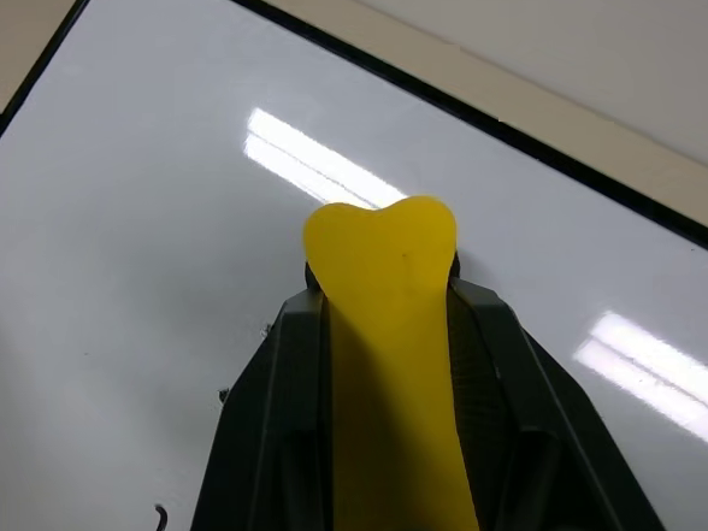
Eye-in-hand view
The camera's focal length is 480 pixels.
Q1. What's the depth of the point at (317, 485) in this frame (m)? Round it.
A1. 0.06 meters

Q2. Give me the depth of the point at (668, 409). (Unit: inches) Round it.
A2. 4 inches

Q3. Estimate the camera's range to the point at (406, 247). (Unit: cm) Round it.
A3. 10 centimeters

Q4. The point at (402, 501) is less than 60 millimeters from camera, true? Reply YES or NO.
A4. NO

